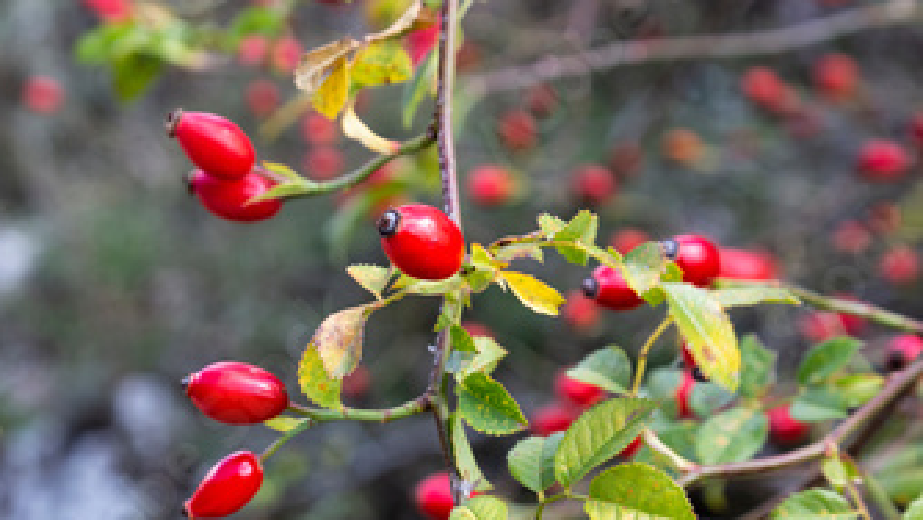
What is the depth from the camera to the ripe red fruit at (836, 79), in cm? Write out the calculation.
Edge pixels: (837, 52), (837, 100)
True span across the view ~ 2.2 cm
Span in the image = 100 - 52 = 48 px
Focal length ~ 2100 px
Distance = focal length * true span / span in the image = 2100 * 2.2 / 48 = 96.2 cm
